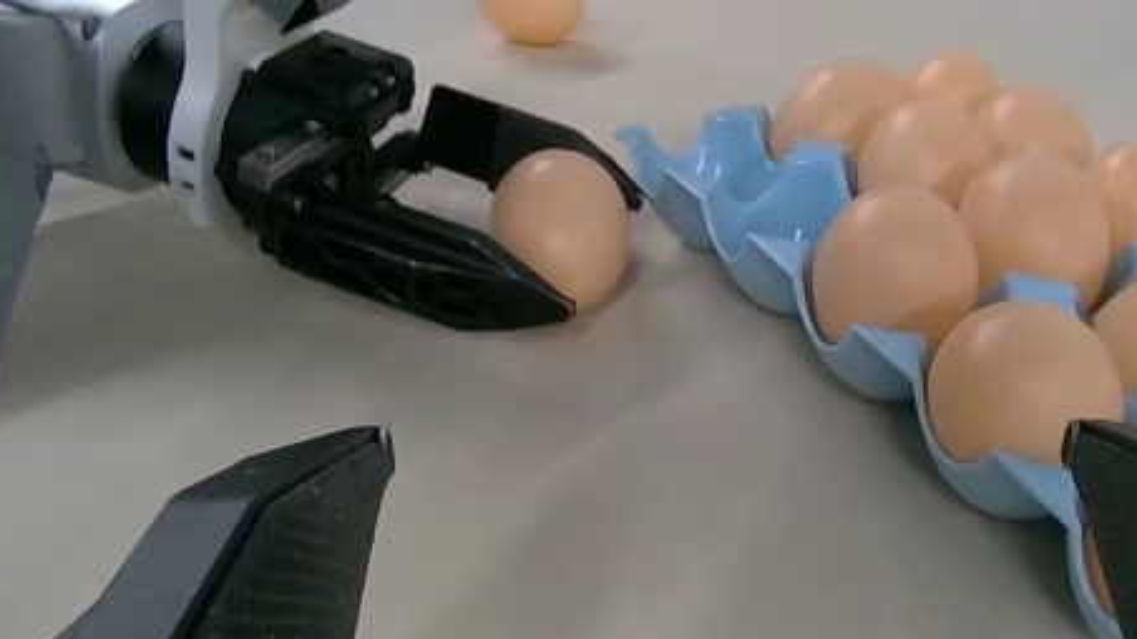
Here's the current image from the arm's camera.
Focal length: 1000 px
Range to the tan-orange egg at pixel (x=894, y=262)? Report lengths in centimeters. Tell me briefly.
Roughly 23.8 cm from the viewpoint.
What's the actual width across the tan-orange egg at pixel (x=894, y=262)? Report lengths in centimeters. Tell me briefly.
Just about 4.0 cm.
